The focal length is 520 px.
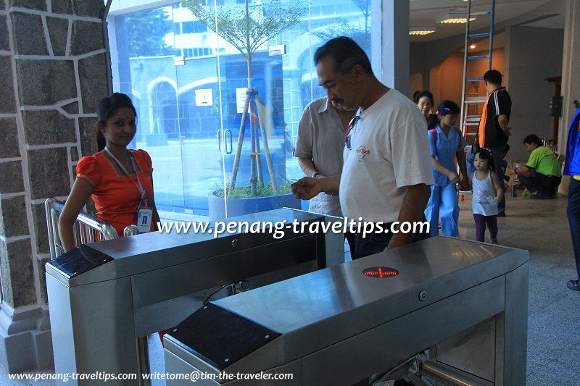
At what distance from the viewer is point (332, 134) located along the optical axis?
8.40ft

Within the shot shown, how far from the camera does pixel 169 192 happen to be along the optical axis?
5.52 m

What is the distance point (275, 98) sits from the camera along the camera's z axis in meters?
4.56

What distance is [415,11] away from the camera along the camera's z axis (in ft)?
30.8

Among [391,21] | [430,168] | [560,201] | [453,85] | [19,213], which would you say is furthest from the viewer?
[453,85]

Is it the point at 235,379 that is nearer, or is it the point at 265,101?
the point at 235,379

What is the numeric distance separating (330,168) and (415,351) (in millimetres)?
1486

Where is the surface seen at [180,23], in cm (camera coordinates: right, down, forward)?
(-105, -163, 498)

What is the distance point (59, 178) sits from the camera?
2664mm

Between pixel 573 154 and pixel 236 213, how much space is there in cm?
267

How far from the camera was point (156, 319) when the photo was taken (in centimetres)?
168

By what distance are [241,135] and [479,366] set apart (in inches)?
133

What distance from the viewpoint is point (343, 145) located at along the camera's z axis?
2586 millimetres

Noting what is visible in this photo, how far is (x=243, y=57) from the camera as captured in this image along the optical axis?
4.50 meters

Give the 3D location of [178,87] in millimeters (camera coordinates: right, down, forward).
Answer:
(-1080, -1027, 5020)

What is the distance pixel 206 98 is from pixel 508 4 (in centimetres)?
665

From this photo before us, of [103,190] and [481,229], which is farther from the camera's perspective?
[481,229]

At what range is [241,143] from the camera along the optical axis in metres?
4.56

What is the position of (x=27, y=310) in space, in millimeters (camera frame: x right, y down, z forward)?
(-1372, 613, 2701)

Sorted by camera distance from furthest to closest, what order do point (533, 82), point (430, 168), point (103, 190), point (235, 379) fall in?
point (533, 82) > point (103, 190) > point (430, 168) > point (235, 379)

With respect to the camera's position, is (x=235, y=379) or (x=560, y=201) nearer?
(x=235, y=379)

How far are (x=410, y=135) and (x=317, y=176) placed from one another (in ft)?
3.12

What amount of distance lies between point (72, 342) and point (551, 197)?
7.34m
